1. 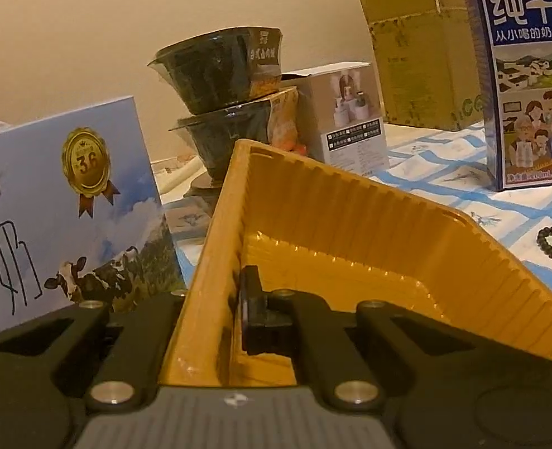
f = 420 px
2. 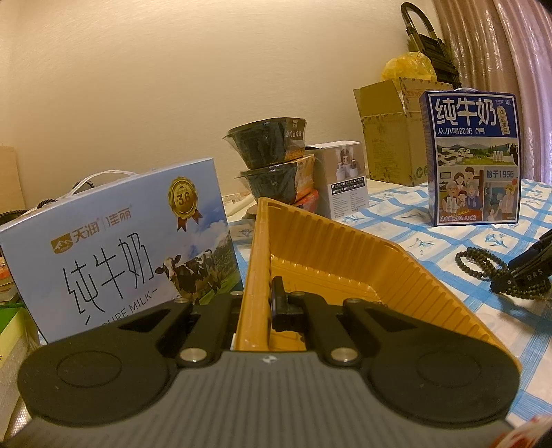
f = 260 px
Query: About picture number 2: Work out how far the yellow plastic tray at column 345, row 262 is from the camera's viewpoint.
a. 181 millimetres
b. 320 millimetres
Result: b
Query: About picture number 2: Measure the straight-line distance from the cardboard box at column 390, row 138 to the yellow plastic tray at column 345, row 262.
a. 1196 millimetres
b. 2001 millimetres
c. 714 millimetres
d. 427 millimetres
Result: c
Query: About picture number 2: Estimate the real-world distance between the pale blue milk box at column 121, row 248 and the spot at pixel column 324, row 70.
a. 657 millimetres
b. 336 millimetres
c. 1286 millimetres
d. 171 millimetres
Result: c
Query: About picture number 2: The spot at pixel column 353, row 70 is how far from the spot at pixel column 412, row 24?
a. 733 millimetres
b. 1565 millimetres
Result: a
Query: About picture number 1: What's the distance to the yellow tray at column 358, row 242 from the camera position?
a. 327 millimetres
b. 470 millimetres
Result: a
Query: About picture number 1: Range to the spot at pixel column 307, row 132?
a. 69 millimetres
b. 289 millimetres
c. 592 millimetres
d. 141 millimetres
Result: c
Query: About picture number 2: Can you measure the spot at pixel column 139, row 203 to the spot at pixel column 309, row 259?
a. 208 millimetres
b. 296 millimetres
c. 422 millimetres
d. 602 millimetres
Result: a
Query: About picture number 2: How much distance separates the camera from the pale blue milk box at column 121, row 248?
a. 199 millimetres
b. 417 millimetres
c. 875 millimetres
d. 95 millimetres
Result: a
